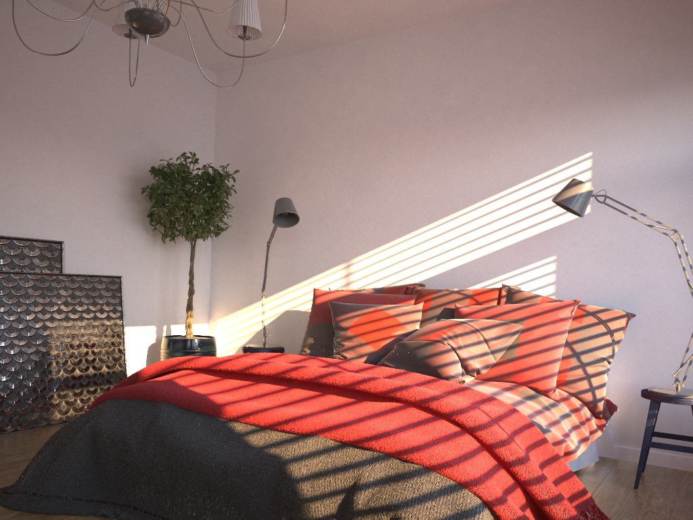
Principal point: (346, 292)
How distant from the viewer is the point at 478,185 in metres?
4.11

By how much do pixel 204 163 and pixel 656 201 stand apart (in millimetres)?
3689

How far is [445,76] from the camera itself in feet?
14.0

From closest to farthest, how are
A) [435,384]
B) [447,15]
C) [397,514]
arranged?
[397,514]
[435,384]
[447,15]

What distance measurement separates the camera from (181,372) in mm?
2765

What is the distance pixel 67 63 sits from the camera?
14.1ft

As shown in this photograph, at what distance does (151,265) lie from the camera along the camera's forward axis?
4950mm

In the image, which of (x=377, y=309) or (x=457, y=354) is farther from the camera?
(x=377, y=309)

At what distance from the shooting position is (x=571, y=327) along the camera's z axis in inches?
133

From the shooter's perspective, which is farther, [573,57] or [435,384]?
[573,57]

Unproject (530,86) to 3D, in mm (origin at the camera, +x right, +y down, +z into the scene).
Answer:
(1204, -1353, 3926)

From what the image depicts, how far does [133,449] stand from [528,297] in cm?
239

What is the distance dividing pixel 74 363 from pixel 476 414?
3.12m

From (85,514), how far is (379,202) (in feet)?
9.63

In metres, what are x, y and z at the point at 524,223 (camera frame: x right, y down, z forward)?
(1.17, -0.46, 3.94)

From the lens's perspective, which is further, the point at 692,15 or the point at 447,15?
the point at 447,15

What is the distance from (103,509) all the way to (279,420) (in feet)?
3.05

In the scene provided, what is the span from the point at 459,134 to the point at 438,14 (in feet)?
2.80

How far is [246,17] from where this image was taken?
2714 millimetres

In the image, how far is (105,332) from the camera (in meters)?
4.37

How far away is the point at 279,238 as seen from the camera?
200 inches

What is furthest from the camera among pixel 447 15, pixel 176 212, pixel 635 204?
pixel 176 212

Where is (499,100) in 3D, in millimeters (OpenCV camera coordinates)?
(1029, -1297, 4041)
